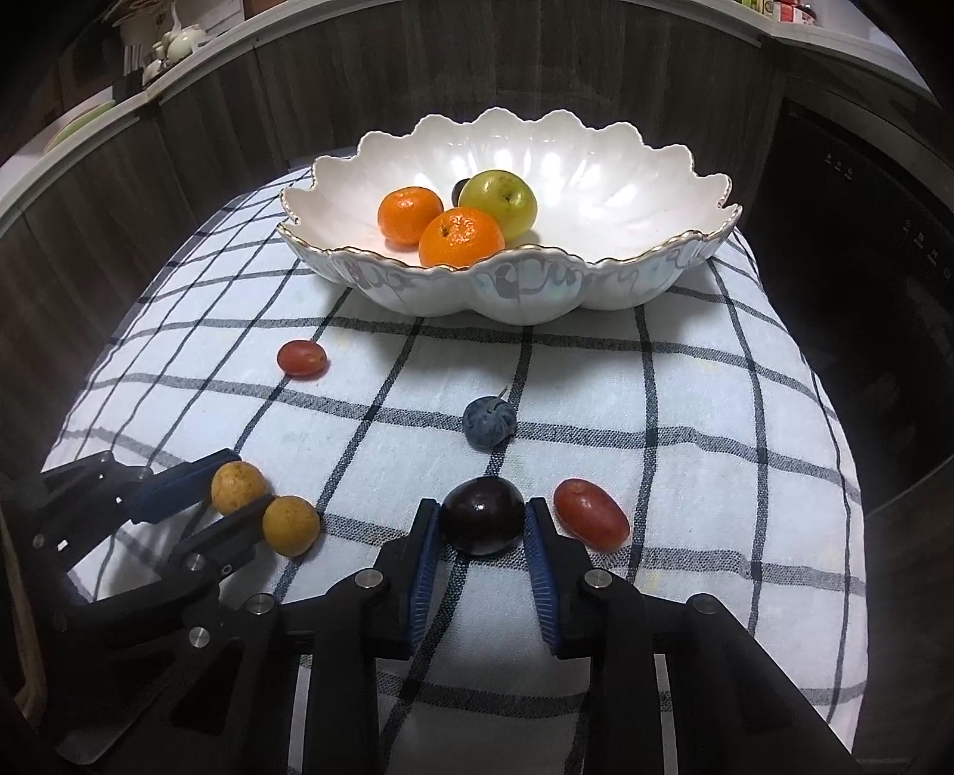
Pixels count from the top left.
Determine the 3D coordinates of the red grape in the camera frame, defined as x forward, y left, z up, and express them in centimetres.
(16.7, 8.9, 2.6)
